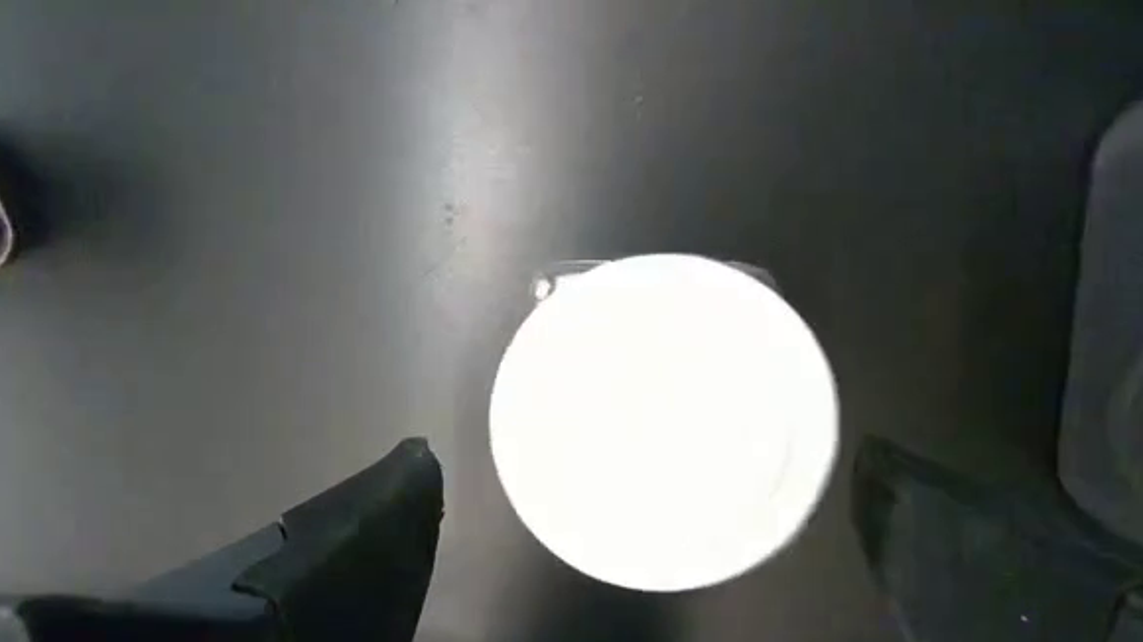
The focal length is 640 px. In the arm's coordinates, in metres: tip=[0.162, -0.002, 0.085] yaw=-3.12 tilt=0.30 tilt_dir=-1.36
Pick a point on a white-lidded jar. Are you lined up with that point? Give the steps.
White-lidded jar: at (663, 418)
Spot straight below the gripper: (644, 471)
Offset right in the picture ≈ 0.002 m
Offset up in the picture ≈ 0.013 m
Picture right, in the arm's axes = (cos(yaw), sin(yaw)) = (cos(-3.12), sin(-3.12)) = (-1.000, -0.022)
Picture up, in the arm's axes = (-sin(yaw), cos(yaw)) = (0.022, -1.000)
Move = offset right · picture right + offset up · picture up = 0.002 · (-1.000, -0.022) + 0.013 · (0.022, -1.000) = (-0.002, -0.013) m
Target = tip + move = (0.162, -0.002) + (-0.002, -0.013) = (0.160, -0.015) m
Distance to move = √((-0.002)² + (-0.013)²) = 0.013 m
Lined up (within 0.02 m)? 0.013 < 0.02, so yes
